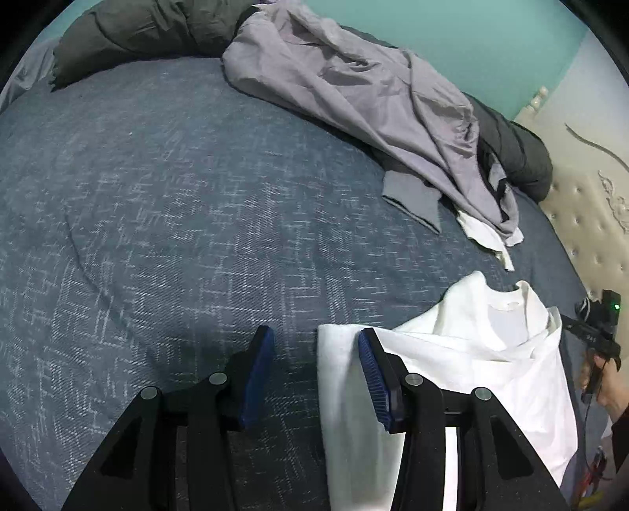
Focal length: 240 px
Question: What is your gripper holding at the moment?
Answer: Nothing, the jaws are open and empty.

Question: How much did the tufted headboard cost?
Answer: I can't tell the headboard's price from a photo.

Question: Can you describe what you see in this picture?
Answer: My open black gripper is over a bed with a dark blue-grey cover, with a white garment near the jaws, grey and dark clothes or bedding piled farther back, a cream tufted headboard, and a person's hand holding a black device at the right edge.

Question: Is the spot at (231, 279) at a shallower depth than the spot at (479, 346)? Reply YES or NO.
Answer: YES.

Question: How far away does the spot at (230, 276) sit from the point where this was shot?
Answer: 13.0 centimeters.

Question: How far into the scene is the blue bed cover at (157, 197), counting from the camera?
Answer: 13.9 centimeters.

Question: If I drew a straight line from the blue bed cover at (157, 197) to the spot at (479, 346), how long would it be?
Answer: 26.9 centimeters.

